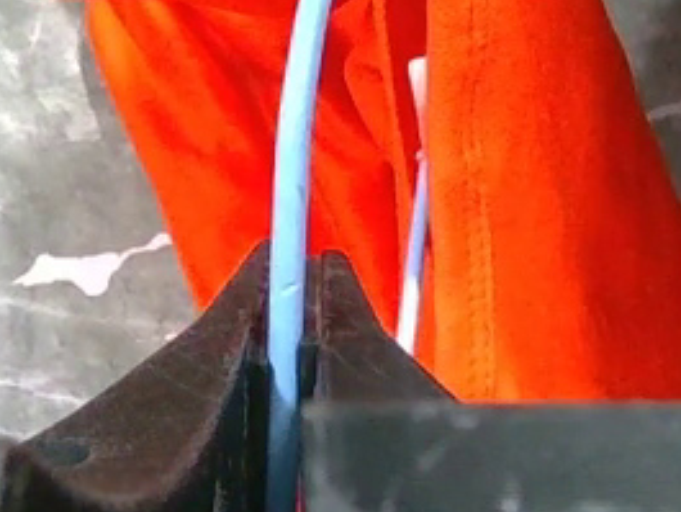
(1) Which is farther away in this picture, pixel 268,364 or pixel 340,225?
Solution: pixel 340,225
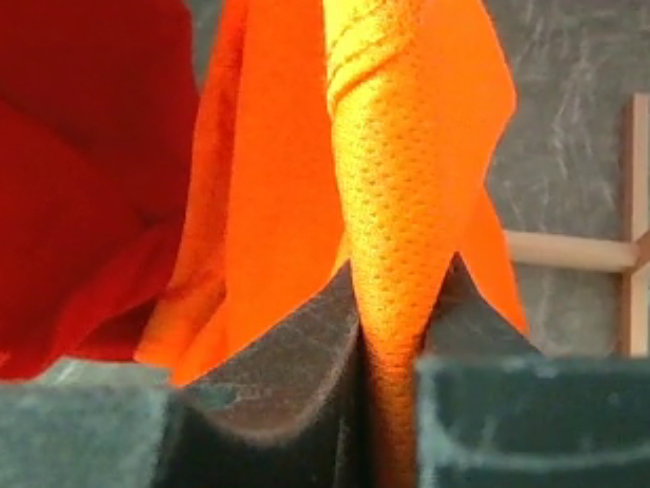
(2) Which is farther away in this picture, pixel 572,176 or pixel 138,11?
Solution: pixel 572,176
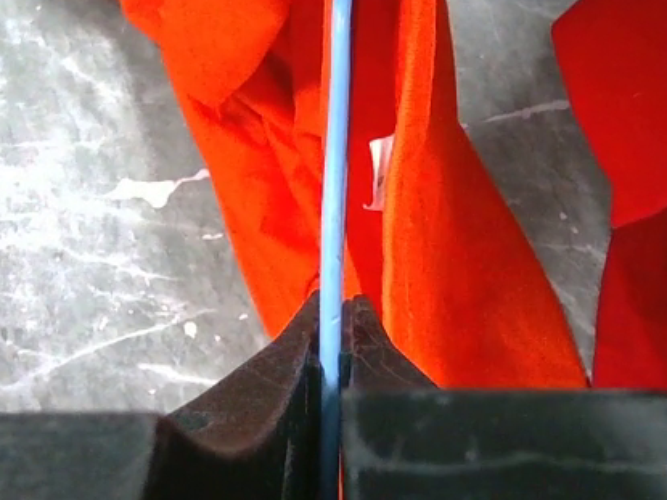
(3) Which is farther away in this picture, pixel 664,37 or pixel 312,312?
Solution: pixel 664,37
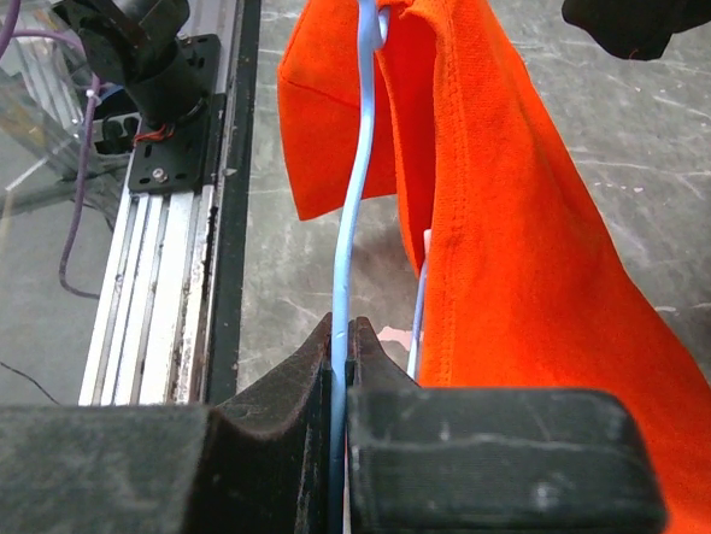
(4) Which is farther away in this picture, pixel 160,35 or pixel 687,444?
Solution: pixel 160,35
